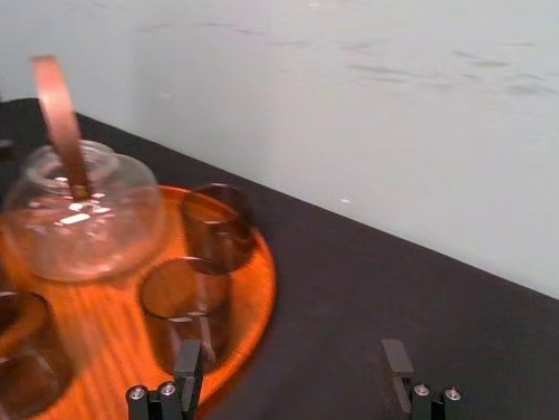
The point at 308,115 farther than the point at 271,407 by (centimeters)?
18.8
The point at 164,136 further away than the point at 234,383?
Yep.
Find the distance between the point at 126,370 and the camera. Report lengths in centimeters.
31.2
